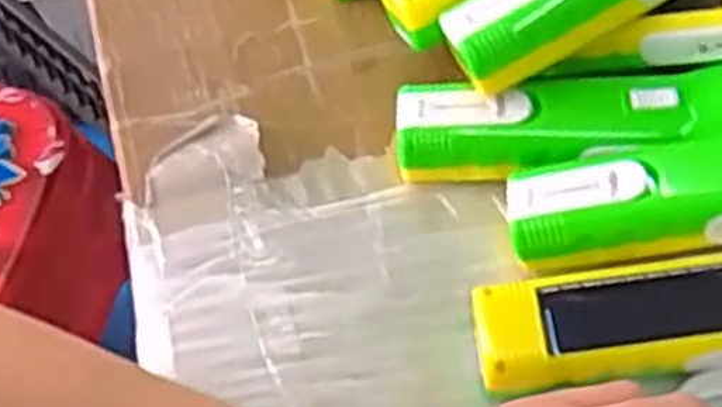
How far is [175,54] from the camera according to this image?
1.702 feet

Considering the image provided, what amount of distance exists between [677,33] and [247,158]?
19.5 centimetres

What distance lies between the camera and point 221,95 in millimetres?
501

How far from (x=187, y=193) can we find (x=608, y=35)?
19.4 centimetres

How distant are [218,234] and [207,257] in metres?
0.012

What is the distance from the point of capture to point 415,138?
454 millimetres

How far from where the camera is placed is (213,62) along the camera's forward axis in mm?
515

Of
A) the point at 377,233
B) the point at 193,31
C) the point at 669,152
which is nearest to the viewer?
the point at 669,152

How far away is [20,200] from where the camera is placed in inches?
29.82

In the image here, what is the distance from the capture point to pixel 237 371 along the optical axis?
1.378ft

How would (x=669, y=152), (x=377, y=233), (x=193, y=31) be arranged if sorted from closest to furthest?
(x=669, y=152) < (x=377, y=233) < (x=193, y=31)

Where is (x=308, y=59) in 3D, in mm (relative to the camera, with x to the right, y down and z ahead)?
(-25, -69, 514)

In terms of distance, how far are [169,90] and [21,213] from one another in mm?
299

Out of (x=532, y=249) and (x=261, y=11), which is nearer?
(x=532, y=249)

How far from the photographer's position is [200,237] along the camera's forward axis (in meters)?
0.459

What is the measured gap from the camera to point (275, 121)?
1.614 ft

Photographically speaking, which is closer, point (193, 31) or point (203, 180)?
point (203, 180)

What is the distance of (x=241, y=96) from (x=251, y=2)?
0.060 metres

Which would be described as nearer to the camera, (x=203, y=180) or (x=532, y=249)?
(x=532, y=249)

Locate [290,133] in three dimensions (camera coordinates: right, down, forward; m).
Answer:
(-0.032, -0.032, 0.489)

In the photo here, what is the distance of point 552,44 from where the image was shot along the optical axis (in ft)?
1.421

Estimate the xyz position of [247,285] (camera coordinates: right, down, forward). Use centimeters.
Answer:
(-4.7, 3.4, 44.2)

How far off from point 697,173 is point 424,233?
119 millimetres
